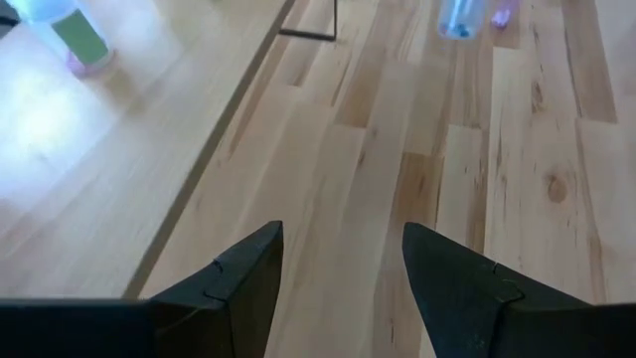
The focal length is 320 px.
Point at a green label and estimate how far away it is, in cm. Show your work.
Location: (80, 38)
Opposite edges: (69, 47), (93, 29)
Size in the image = sqrt((93 - 69)^2 + (47 - 29)^2) = 30 px
Real size ≈ 1.8 cm
Depth = focal length * real size / size in the image = 320 * 1.8 / 30 = 19.2 cm
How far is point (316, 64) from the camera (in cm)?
41.7
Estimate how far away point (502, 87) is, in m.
0.382
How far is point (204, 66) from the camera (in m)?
0.214
